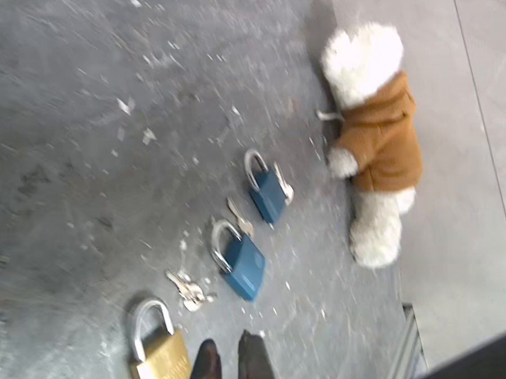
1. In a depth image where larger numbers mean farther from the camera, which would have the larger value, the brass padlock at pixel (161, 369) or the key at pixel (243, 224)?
the key
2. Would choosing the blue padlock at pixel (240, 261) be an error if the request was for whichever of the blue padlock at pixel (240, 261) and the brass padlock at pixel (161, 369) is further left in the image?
yes
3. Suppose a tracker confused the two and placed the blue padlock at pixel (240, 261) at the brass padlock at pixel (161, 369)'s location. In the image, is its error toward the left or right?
left
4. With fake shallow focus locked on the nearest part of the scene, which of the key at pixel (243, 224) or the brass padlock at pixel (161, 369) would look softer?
the key
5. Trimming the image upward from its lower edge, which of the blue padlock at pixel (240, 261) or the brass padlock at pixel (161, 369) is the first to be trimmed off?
the brass padlock
